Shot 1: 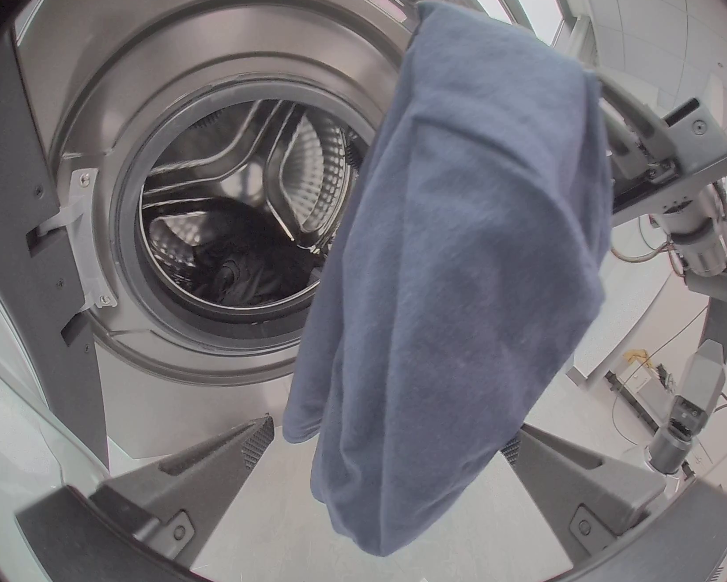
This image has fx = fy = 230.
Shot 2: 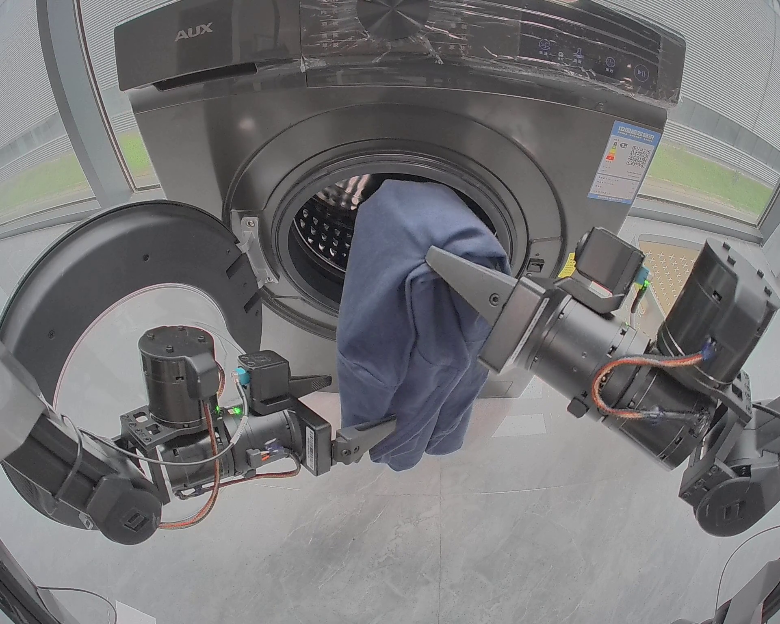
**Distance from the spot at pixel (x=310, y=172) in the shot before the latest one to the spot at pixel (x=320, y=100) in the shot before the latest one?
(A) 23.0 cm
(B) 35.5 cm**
B

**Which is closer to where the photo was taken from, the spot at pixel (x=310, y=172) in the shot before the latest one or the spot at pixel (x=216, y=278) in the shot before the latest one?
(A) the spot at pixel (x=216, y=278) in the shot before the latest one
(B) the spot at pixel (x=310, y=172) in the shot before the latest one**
A

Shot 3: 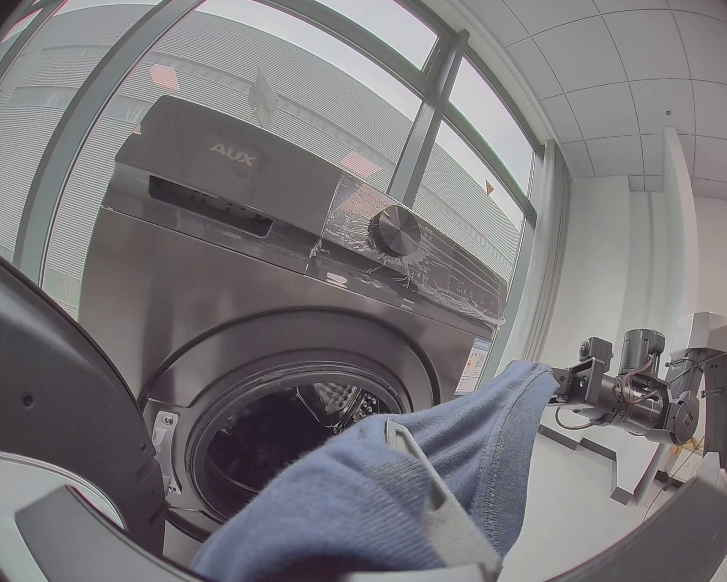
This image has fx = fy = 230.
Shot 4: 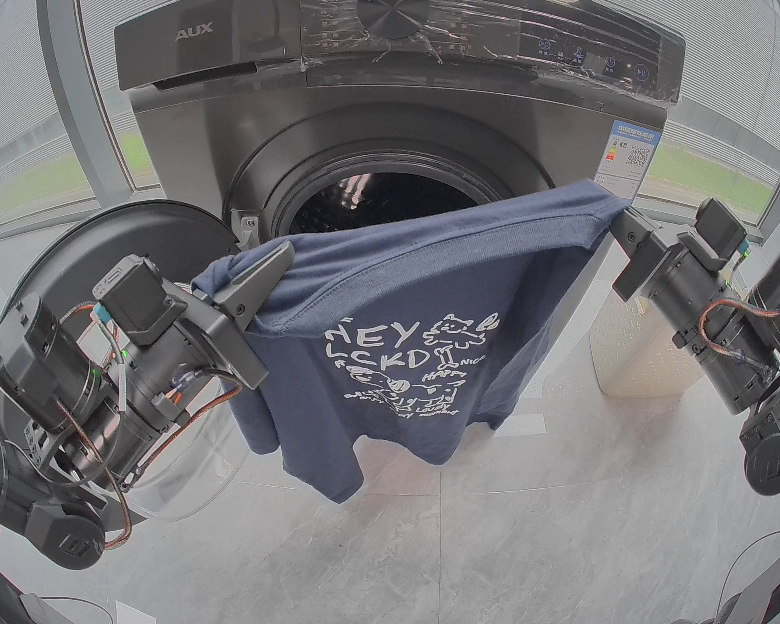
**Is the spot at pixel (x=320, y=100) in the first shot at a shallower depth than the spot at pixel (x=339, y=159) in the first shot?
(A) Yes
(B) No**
A

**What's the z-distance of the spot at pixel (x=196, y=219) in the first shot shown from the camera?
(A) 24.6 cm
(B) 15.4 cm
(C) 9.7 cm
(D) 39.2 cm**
D

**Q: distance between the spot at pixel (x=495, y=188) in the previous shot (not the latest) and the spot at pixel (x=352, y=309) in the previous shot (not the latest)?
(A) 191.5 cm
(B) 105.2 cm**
A

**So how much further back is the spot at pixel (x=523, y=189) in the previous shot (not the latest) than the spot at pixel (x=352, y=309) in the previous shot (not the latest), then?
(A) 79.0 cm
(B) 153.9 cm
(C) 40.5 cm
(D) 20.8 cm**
B

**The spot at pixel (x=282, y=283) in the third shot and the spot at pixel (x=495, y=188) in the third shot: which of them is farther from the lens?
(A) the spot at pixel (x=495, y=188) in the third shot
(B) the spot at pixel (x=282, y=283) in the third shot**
A

